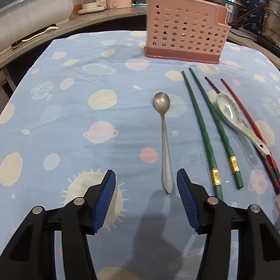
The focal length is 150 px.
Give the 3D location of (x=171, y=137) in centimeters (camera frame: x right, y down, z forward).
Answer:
(3.8, -0.2, 17.9)

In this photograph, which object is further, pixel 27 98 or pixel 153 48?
pixel 153 48

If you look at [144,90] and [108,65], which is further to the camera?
[108,65]

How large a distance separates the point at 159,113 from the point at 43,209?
0.175 metres

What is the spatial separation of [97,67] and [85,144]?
17.7cm

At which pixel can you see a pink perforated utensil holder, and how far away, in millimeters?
(183,38), 246 millimeters

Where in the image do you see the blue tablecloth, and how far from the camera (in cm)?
(72, 126), 18.9 cm

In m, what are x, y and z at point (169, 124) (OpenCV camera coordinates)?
(0.037, -0.020, 0.190)

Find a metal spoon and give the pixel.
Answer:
(164, 140)

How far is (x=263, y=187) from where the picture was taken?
0.134m

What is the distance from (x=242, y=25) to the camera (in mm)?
690

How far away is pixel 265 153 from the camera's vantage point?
13.4cm

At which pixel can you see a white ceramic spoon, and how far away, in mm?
[232,113], 194 mm

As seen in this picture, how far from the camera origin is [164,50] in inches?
10.92

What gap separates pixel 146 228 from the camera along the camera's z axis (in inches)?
4.83

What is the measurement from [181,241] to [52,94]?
283 mm

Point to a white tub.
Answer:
(25,18)

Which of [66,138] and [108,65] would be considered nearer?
[66,138]

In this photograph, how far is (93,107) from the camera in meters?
0.209

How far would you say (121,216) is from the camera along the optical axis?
0.423 feet

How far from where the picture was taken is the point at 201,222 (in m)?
0.065

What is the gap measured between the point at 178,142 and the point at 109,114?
97mm
